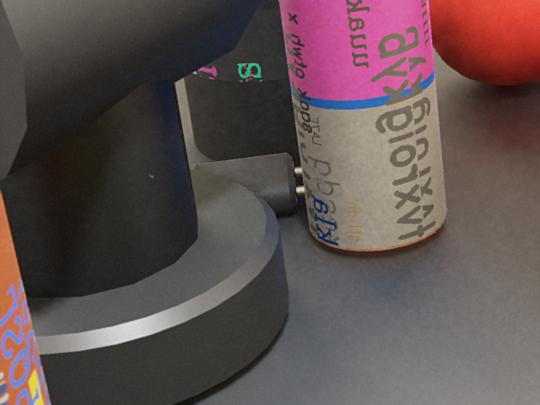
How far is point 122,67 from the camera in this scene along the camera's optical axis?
1.409ft

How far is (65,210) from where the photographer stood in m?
0.450

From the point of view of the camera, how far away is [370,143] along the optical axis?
51.3cm

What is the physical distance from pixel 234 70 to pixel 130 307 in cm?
17.8

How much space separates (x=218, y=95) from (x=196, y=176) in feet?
0.285

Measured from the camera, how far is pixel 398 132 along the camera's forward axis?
1.683ft

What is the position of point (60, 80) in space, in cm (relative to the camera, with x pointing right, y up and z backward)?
(-5.9, 3.5, -40.8)

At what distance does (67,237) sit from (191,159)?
0.627 ft

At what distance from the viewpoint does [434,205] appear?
1.754 ft

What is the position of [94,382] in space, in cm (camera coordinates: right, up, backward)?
(-5.4, -5.6, -44.6)

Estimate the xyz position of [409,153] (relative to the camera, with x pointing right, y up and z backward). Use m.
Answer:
(0.050, 0.018, -0.518)

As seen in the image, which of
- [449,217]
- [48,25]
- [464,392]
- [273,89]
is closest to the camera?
[48,25]

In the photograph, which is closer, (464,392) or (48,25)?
(48,25)

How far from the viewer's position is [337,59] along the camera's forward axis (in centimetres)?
50.0

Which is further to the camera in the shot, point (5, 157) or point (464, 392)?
point (464, 392)

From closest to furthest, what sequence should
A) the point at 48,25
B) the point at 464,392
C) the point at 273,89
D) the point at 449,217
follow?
1. the point at 48,25
2. the point at 464,392
3. the point at 449,217
4. the point at 273,89

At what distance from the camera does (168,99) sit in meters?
0.465

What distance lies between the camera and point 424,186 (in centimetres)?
52.8

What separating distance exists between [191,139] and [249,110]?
58mm

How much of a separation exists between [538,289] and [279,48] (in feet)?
0.533

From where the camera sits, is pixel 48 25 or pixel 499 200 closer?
pixel 48 25

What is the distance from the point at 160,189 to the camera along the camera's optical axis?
1.523ft

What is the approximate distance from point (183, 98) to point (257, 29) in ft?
0.406
